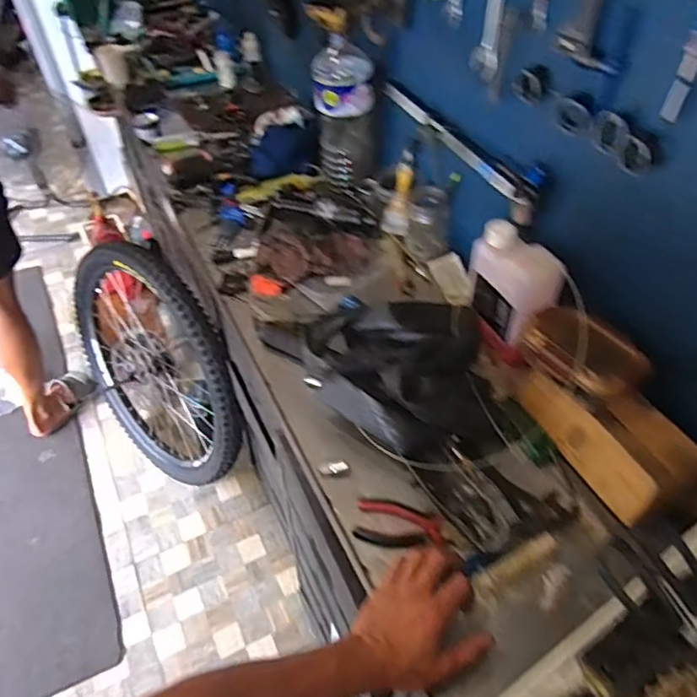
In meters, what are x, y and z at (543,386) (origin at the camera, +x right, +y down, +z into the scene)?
(0.259, 0.051, 0.754)

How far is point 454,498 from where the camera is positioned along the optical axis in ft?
2.239

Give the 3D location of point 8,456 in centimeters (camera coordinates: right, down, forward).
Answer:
(-104.5, 33.1, 174.4)

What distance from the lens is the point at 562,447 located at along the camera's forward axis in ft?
2.401

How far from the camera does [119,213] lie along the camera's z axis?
2522 millimetres

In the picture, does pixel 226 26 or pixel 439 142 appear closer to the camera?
pixel 439 142

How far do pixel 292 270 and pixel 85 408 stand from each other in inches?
47.40

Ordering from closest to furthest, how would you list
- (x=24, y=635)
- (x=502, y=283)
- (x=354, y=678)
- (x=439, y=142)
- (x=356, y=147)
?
(x=354, y=678) → (x=502, y=283) → (x=439, y=142) → (x=356, y=147) → (x=24, y=635)

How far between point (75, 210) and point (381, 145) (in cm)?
196.5

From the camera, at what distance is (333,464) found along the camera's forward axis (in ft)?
2.402

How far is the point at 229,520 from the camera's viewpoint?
160.5cm

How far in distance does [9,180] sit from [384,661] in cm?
265.4

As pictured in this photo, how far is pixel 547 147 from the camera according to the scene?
2.323ft

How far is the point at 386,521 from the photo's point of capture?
2.259ft

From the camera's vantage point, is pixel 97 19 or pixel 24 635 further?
pixel 97 19

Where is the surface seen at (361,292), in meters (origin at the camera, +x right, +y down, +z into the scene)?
(0.022, -0.096, 0.971)

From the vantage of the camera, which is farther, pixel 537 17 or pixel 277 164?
pixel 277 164

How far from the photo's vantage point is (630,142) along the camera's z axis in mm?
596

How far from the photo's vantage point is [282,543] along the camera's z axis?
155.0 cm

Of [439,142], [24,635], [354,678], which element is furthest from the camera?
[24,635]

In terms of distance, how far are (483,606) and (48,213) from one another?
101.13 inches

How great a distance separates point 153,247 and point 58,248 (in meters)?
0.556

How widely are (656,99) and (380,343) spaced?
0.427 m
